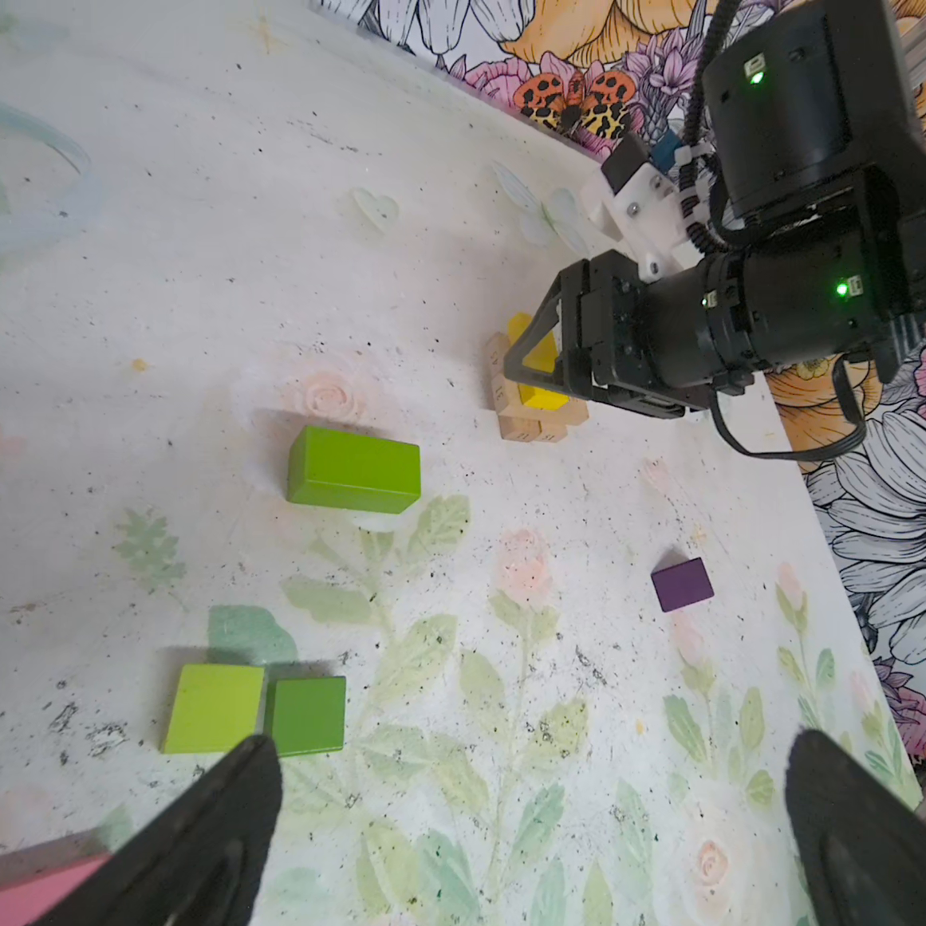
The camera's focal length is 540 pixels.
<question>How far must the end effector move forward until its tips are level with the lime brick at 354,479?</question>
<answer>~175 mm</answer>
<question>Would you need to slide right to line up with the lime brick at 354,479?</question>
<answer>no</answer>
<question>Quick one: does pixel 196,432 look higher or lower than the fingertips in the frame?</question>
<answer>higher</answer>
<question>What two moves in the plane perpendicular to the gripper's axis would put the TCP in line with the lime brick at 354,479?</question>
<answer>88 mm left and 40 mm down</answer>
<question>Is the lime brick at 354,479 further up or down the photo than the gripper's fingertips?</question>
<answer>up</answer>
